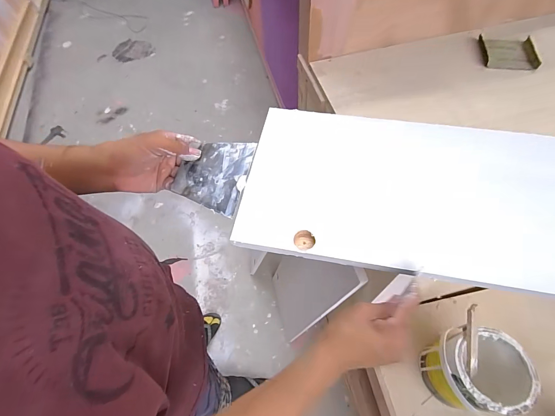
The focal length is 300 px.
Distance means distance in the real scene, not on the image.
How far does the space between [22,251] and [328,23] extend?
70.2 centimetres

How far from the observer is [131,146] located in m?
0.367

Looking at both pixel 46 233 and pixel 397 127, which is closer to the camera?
pixel 46 233

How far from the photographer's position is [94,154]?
14.37 inches

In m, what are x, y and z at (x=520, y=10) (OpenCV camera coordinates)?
(0.601, -0.490, 0.735)

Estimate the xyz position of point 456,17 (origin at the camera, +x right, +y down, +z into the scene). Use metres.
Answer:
(0.428, -0.456, 0.708)

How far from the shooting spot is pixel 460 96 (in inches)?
24.59

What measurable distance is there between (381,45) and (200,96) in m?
1.867

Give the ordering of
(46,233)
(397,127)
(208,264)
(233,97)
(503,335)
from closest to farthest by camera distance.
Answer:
(46,233) < (397,127) < (503,335) < (208,264) < (233,97)

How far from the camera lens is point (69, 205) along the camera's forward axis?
0.954ft

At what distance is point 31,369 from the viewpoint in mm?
184

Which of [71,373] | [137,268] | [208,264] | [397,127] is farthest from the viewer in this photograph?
[208,264]

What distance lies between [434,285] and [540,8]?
769 millimetres

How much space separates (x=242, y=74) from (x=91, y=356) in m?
2.287

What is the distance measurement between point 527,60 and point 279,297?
3.870 feet

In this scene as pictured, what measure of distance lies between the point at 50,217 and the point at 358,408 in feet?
4.151

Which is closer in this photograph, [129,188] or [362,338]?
[362,338]

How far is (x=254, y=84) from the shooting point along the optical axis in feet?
7.285

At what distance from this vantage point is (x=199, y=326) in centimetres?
60.0

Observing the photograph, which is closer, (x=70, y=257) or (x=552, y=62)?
(x=70, y=257)

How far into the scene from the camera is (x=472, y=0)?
68.3cm

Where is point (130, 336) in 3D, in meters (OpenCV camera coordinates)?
(-0.149, 0.130, 0.298)

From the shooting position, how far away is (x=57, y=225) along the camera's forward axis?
25.9 centimetres
